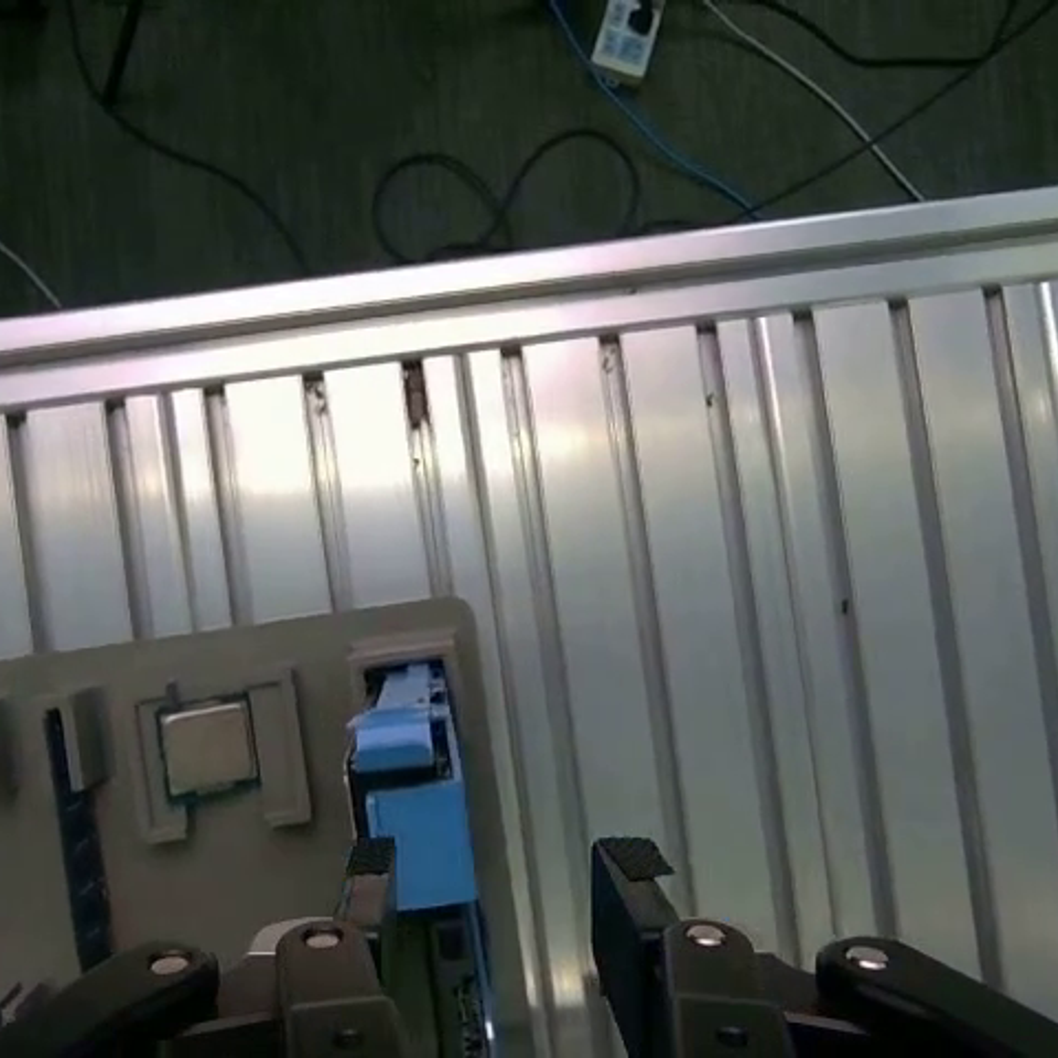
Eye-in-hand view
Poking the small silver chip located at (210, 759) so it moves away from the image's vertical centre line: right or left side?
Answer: Right.
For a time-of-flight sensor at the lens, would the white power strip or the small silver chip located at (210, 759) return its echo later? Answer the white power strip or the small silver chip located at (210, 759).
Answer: The white power strip.
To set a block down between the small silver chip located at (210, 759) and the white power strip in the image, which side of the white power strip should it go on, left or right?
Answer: Left.
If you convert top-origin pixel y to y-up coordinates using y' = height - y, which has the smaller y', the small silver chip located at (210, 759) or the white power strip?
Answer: The small silver chip.
